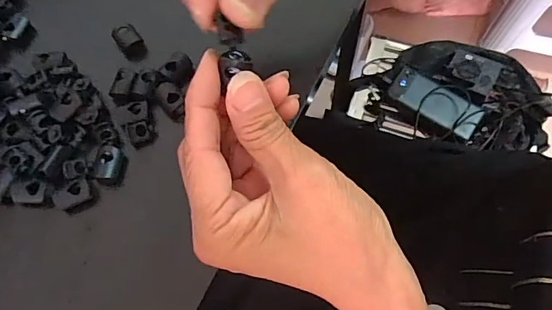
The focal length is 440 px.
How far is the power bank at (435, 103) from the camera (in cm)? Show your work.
Edges: (390, 84), (473, 132)
True span ≈ 16.1 cm
Span in pixels = √((473 - 390)² + (132 - 84)²) = 96 px
Depth = focal length × true span / span in pixels = 440 × 16.1 / 96 = 73.8 cm
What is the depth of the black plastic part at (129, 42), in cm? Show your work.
Edges: (118, 26), (141, 59)
True span ≈ 2.7 cm
Span in pixels = √((141 - 118)² + (59 - 26)²) = 40 px
Depth = focal length × true span / span in pixels = 440 × 2.7 / 40 = 29.7 cm
